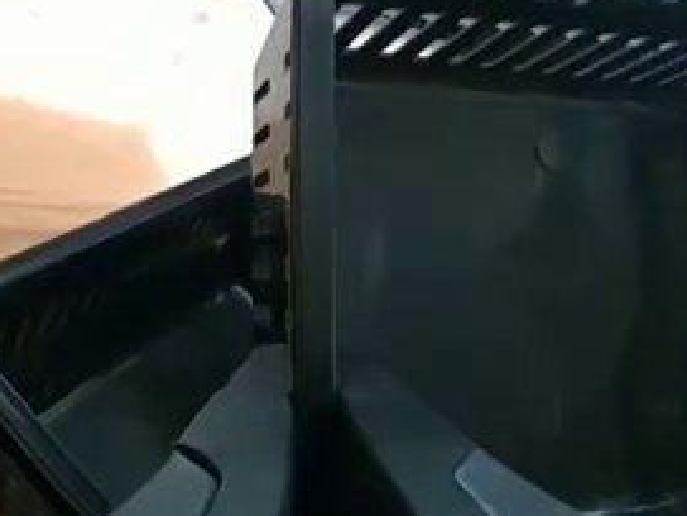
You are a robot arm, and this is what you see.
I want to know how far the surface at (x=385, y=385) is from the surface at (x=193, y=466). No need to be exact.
0.03 metres
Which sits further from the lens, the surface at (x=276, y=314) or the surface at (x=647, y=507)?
the surface at (x=647, y=507)
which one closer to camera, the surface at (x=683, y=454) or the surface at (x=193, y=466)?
the surface at (x=193, y=466)
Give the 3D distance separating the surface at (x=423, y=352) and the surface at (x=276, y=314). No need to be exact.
0.08 metres
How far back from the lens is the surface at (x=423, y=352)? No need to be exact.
0.18 metres
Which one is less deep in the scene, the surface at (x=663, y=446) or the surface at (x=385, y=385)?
the surface at (x=385, y=385)
